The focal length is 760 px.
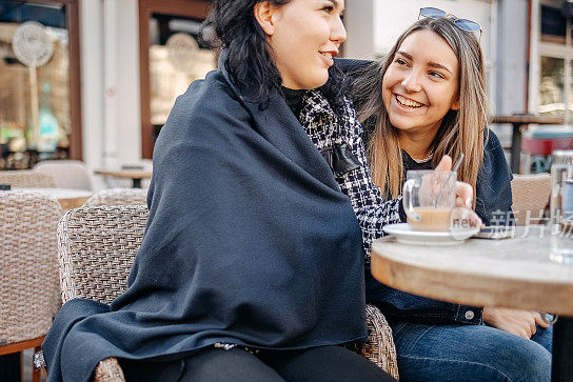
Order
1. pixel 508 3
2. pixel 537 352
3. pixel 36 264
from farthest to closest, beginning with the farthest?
1. pixel 508 3
2. pixel 36 264
3. pixel 537 352

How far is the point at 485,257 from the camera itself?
4.35 ft

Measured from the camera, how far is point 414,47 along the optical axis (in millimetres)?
2162

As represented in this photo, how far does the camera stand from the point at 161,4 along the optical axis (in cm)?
790

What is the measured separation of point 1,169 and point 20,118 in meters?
0.54

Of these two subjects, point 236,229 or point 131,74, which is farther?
point 131,74

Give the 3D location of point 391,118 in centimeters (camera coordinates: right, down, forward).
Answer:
(30, -20, 218)

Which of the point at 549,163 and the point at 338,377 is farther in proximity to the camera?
the point at 549,163

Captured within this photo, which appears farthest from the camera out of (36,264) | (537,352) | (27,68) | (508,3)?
(508,3)

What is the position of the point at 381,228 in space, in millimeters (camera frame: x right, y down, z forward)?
(224, 90, 1803)

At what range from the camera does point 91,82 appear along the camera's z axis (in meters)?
7.47

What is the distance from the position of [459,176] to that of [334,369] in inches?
32.8

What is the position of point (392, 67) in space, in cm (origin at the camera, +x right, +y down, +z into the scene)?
(30, -35, 222)

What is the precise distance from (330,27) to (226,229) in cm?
57

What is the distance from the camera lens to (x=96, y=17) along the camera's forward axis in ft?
24.3

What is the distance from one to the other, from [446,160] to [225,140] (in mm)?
467

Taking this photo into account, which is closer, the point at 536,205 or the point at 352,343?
the point at 352,343

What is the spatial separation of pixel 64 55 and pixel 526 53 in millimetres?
7033

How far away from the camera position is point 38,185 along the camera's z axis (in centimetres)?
458

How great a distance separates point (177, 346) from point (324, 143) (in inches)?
26.8

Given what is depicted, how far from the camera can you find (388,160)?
2.16m

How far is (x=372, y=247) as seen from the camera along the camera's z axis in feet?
4.74

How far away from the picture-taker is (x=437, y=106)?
215 centimetres
